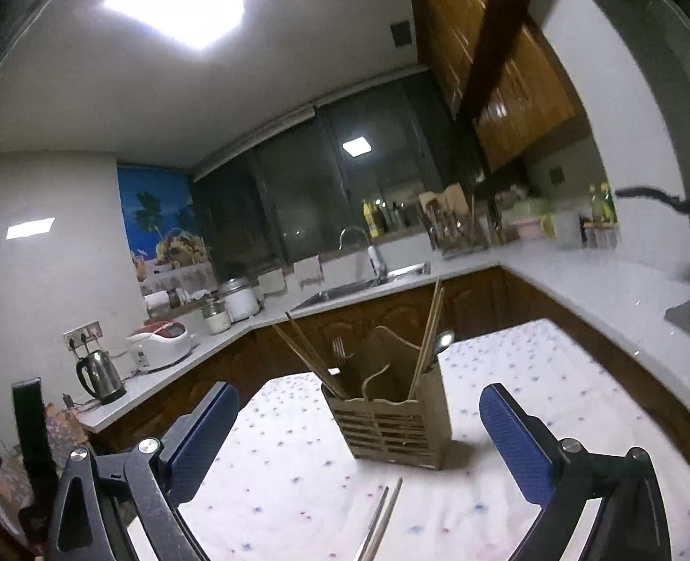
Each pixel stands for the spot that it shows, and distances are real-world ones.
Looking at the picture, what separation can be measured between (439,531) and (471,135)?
7.216 ft

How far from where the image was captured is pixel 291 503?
304 mm

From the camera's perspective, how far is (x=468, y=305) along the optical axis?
1294 millimetres

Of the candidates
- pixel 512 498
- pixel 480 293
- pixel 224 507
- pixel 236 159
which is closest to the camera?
pixel 512 498

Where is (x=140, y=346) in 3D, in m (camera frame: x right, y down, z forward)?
(-0.981, 0.294, 1.108)

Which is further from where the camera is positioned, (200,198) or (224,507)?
(200,198)

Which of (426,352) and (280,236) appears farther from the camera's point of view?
(280,236)

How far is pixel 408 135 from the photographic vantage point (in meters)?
1.90

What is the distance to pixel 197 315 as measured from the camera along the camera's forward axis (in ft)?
6.24

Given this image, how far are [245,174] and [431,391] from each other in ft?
8.04

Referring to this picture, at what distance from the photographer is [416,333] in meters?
1.39

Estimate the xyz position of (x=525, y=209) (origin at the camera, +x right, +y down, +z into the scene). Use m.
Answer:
(1.050, -0.437, 1.432)

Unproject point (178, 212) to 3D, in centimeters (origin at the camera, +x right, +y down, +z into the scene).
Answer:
(-142.5, -60.0, 215.2)

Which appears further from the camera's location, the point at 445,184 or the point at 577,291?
the point at 445,184

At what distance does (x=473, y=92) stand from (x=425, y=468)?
1657 mm

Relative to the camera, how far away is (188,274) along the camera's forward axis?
212.4 cm

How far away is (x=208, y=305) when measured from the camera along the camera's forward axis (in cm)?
171.5

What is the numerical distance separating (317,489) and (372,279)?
1.56 metres

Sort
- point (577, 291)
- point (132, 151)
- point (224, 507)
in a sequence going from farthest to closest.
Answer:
point (132, 151) > point (577, 291) > point (224, 507)

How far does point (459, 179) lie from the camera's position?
1.84 metres

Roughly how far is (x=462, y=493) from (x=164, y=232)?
2.41 meters

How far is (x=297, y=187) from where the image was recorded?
2.20 metres

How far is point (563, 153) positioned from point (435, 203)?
819mm
